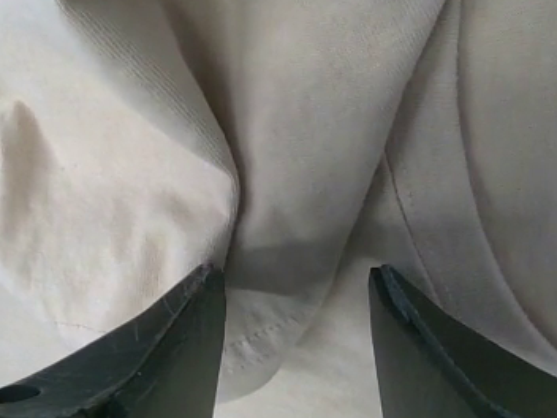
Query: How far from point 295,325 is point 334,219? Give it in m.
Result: 0.033 m
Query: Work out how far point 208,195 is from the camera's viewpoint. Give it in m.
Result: 0.147 m
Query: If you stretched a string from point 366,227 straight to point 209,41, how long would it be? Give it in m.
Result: 0.056 m
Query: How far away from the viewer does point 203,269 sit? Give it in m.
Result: 0.142 m
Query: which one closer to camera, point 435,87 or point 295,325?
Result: Point 435,87
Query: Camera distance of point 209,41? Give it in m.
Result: 0.135 m
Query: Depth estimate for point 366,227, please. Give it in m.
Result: 0.150 m
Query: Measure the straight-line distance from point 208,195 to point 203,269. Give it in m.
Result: 0.018 m
